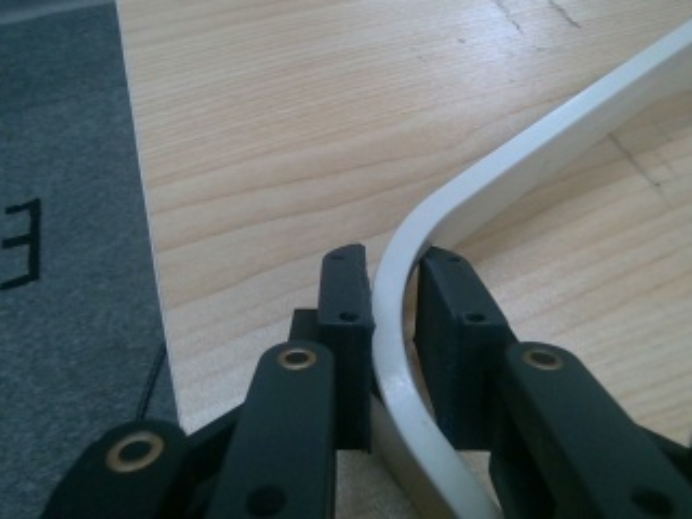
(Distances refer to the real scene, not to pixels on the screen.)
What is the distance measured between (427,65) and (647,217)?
3.54 inches

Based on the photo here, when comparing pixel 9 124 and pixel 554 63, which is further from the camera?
pixel 9 124

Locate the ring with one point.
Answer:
(576, 122)

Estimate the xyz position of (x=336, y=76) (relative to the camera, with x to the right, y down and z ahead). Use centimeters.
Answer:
(-0.4, -6.6, 17.0)

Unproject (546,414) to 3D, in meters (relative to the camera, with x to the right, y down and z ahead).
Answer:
(0.025, 0.019, 0.059)

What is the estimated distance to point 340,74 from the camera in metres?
0.171

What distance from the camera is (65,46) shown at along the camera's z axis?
115.2 centimetres

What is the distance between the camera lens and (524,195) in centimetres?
13.7

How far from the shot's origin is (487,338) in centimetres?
7.5

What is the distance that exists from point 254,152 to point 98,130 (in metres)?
1.011

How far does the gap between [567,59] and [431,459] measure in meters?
0.158

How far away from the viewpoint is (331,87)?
16.7 cm

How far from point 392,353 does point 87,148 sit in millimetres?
1078

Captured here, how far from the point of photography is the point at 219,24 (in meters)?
0.189

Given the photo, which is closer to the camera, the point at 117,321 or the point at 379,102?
the point at 379,102

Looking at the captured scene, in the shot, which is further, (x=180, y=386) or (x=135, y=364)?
(x=135, y=364)

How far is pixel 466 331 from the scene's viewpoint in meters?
0.075

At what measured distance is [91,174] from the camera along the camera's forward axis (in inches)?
36.95
